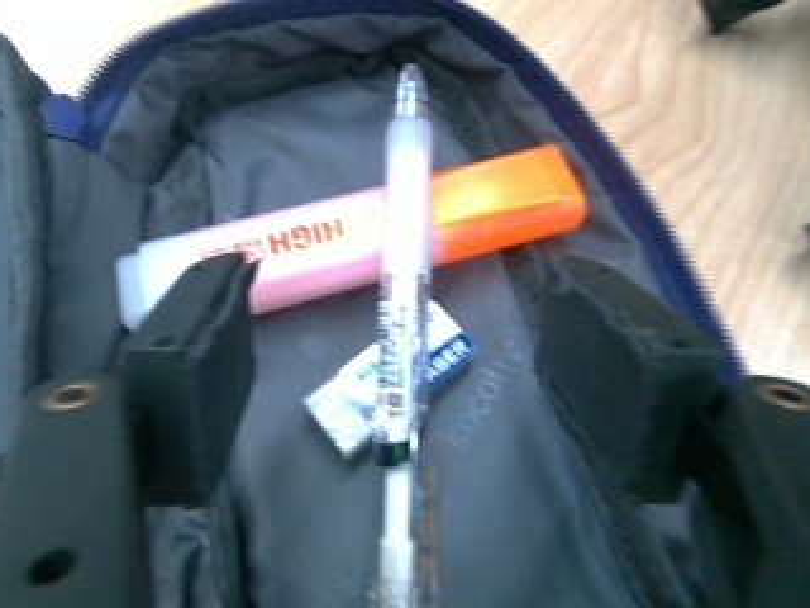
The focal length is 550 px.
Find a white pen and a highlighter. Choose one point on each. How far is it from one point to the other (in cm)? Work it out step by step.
White pen: at (408, 140), depth ≈ 13.9 cm
Highlighter: at (510, 198), depth ≈ 13.9 cm
Offset in the image plane ≈ 3.0 cm
Depth offset = 13.9 − 13.9 = 0.0 cm
Straight-line distance = √(offset in the image plane² + depth offset²) = √(3.0² + 0.0²) = 3.0 cm
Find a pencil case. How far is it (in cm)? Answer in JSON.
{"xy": [651, 477], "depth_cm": 7.8}
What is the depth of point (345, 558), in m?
0.130
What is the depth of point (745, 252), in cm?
17.3
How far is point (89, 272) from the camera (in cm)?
13.6
